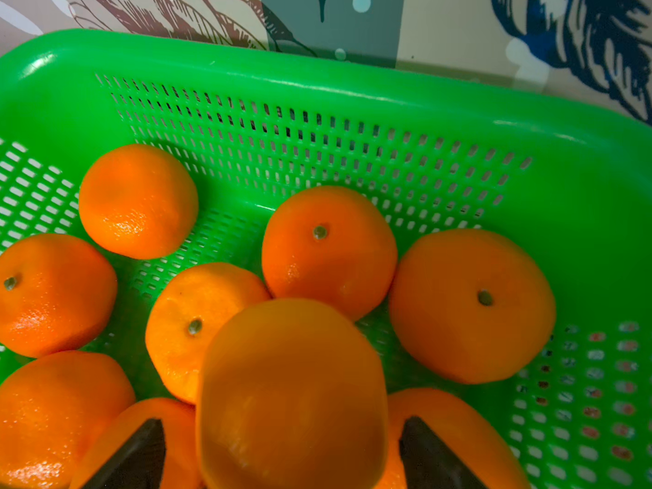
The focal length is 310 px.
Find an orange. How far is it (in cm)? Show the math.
Pixel: (329, 255)
Edges: (266, 228), (395, 268)
Apparent span = sqrt((395 - 266)^2 + (268 - 228)^2) = 135 px
Real span: about 7.1 cm
Distance = focal length * real span / apparent span = 310 * 7.1 / 135 = 16.3 cm
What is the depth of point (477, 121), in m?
0.128
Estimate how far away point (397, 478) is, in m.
0.124
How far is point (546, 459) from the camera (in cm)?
13.5
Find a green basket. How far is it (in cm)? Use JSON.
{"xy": [547, 171], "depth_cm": 13.0}
